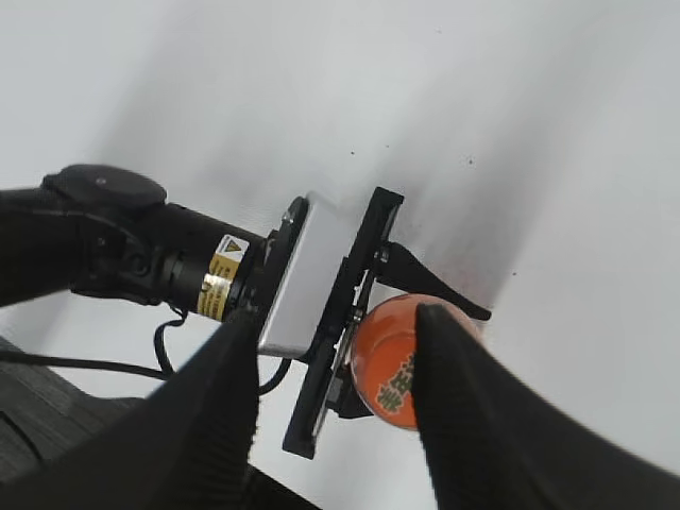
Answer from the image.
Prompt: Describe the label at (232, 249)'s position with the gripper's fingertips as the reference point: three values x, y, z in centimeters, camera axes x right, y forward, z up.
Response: (-5.9, 16.4, 1.8)

